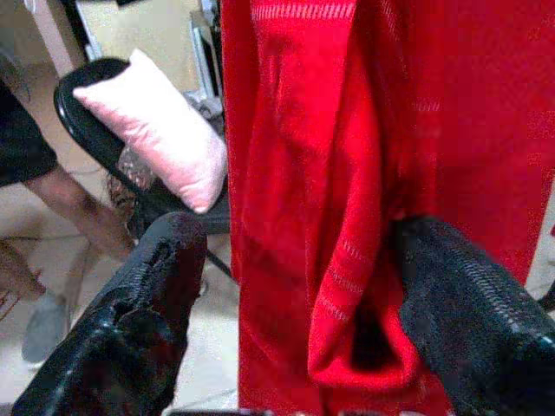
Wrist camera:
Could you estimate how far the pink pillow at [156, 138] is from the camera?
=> approx. 0.791 meters
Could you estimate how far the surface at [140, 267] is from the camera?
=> approx. 0.070 meters
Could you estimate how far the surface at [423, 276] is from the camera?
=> approx. 0.079 meters
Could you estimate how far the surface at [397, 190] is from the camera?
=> approx. 0.090 meters
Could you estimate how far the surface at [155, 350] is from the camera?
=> approx. 0.066 meters
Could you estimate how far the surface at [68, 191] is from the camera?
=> approx. 0.879 meters
